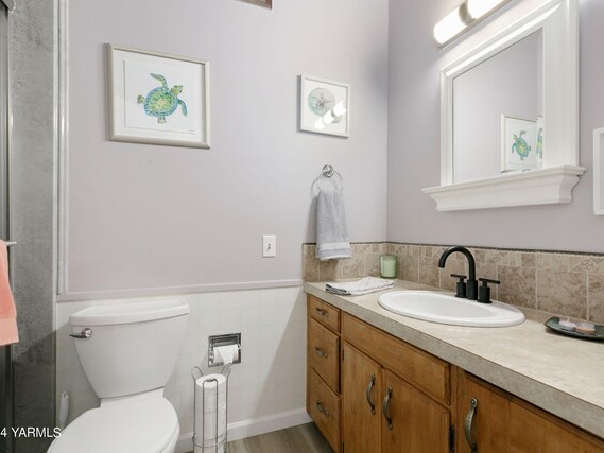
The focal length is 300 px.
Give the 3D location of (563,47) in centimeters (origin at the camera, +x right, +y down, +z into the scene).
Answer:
(88, -61, 101)

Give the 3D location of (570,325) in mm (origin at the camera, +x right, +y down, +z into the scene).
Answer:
(744, 274, 825)

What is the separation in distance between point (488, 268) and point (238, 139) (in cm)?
135

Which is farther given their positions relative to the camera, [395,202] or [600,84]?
[395,202]

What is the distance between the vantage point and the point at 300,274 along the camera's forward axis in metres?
1.75

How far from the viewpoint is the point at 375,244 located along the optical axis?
1.92 meters

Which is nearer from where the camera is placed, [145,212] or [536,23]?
[536,23]

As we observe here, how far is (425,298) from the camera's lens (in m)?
1.35

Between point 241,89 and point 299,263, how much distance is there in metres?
1.01

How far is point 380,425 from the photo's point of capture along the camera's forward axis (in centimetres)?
107

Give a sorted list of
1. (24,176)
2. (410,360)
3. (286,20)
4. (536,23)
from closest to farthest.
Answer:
(410,360) < (536,23) < (24,176) < (286,20)

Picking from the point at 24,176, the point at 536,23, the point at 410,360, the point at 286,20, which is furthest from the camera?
the point at 286,20

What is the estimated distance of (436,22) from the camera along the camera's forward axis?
157cm

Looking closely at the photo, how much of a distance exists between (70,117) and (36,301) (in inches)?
32.3

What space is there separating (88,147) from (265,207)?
863mm

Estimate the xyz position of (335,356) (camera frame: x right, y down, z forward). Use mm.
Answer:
(159, 606, 1403)

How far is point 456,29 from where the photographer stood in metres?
1.41

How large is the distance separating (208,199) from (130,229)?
0.39 meters

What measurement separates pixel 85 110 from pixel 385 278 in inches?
69.2

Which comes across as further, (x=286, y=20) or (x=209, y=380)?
(x=286, y=20)

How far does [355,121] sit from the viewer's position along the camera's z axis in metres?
1.89

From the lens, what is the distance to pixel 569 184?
0.98 metres

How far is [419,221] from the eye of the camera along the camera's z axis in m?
1.68
